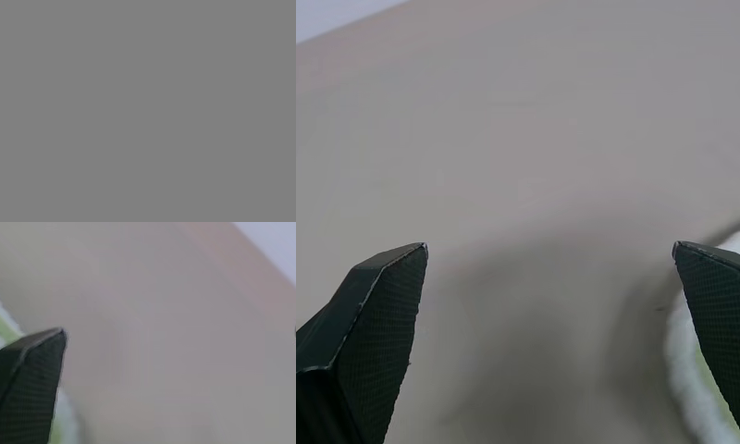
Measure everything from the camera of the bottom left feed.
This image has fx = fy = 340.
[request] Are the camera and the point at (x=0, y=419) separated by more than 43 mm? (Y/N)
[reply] Y.
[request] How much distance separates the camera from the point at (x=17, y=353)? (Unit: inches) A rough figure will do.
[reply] The depth is 3 in.
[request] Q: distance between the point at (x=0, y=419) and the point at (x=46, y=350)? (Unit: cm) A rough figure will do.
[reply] approx 3 cm
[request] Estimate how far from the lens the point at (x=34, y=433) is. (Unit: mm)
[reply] That's 79 mm.
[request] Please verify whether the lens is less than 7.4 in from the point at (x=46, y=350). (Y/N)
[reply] Y.
